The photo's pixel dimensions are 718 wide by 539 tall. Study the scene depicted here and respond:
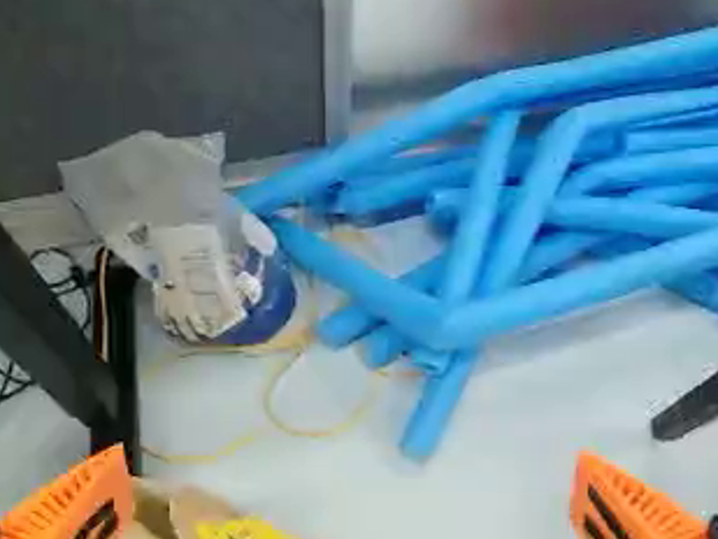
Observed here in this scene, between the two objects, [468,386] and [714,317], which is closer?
[468,386]

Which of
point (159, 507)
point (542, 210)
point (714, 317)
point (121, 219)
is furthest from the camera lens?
point (714, 317)

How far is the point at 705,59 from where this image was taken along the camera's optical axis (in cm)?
109.7

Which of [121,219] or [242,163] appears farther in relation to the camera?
[242,163]

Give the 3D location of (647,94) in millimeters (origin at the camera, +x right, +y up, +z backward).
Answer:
(522, 312, -1069)

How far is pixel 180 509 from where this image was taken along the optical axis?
1.708 feet

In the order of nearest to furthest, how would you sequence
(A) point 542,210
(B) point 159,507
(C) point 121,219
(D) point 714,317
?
(B) point 159,507 → (C) point 121,219 → (A) point 542,210 → (D) point 714,317

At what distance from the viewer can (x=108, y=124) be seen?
937mm

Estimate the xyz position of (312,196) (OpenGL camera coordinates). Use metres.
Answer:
(-0.089, 0.136, -1.099)

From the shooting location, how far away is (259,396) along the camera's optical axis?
92.4 centimetres

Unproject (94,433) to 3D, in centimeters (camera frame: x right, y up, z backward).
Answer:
(-39.8, -24.6, -80.4)

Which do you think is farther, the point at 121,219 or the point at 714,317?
the point at 714,317

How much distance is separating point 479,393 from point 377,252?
1.151 ft

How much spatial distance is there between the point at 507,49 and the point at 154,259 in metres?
0.715

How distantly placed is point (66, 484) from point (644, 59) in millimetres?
1170

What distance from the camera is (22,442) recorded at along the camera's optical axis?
0.857 meters

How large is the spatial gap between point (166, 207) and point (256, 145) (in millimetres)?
301

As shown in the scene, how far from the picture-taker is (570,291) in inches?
31.20

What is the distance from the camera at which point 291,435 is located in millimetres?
881

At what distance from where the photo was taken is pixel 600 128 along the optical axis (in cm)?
101.3

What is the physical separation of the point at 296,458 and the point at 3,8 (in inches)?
29.28

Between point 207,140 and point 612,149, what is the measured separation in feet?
2.396

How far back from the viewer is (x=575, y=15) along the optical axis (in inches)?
40.99
